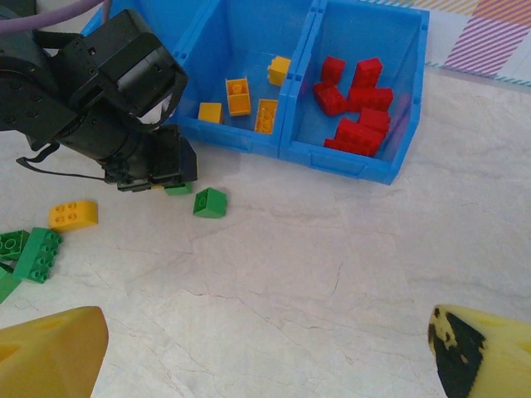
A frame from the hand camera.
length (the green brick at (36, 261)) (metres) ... 0.061
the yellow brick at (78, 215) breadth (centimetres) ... 3.7
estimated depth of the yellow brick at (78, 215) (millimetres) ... 424
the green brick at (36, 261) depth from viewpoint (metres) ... 0.387
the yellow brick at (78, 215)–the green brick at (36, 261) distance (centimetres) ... 7.2
